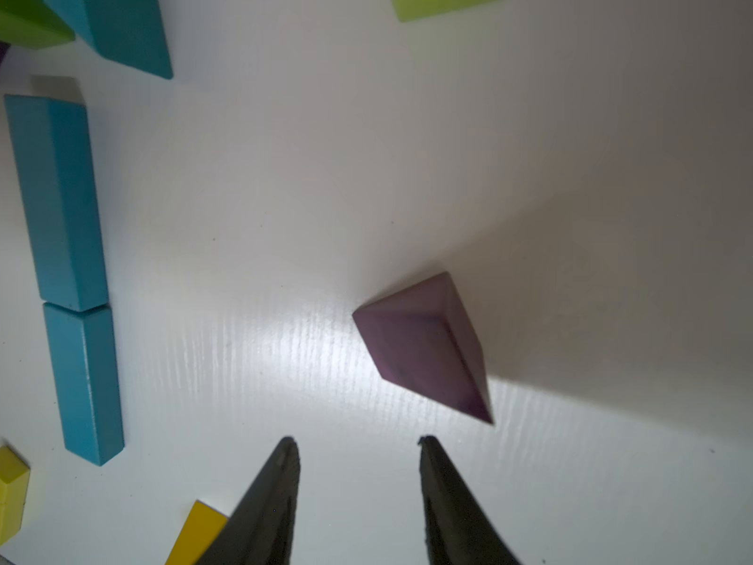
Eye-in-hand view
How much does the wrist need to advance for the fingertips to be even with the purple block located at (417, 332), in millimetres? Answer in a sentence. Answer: Along where the gripper points, the separation between its tips and the purple block located at (417, 332) is 20mm.
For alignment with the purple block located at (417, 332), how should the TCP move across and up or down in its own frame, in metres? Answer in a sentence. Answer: To line the gripper up with the purple block located at (417, 332) in its own frame, it should move 0.020m right and 0.028m up.
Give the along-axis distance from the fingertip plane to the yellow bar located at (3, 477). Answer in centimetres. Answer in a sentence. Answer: The yellow bar located at (3, 477) lies ahead of the gripper tips, along the gripper axis, by 7.9cm.
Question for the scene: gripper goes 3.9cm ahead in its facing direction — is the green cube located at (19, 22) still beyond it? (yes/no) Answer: Yes.
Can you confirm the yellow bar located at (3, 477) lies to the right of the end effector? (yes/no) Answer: No.
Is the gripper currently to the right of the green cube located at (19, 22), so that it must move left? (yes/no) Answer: Yes.
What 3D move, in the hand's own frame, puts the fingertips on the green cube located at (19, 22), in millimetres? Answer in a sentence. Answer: In gripper coordinates, the offset from the fingertips to the green cube located at (19, 22) is 129mm left, 115mm up and 84mm forward.
